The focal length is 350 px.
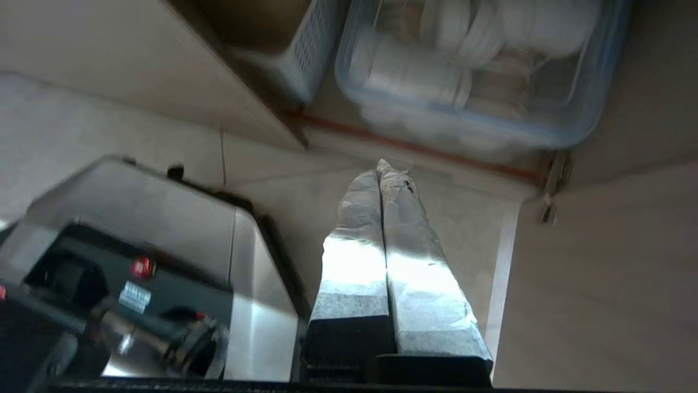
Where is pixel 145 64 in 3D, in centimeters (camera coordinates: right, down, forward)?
(-22.9, -14.9, 38.6)

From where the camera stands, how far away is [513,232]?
2.191 ft

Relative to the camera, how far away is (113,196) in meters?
0.504

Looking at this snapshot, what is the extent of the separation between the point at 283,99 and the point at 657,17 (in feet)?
1.655

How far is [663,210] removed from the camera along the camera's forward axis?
11.38 inches

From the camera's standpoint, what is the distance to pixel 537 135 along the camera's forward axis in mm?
384

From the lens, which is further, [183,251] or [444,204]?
[444,204]

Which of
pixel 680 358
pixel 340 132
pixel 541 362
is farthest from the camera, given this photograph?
pixel 340 132

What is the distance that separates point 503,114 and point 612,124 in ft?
0.416

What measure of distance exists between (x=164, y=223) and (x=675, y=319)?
56.0cm

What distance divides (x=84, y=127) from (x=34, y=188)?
175mm

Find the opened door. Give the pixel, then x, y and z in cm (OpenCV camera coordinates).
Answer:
[616,284], at (25.3, 8.2, 33.0)

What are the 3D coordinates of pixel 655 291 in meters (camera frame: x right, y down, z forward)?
(0.249, 0.076, 0.282)

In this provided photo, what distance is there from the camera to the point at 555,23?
16.41 inches

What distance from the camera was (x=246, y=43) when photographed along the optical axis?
0.476 metres

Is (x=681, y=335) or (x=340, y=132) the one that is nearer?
(x=681, y=335)

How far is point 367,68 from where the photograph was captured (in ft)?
1.371

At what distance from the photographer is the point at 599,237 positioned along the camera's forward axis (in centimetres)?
37.1
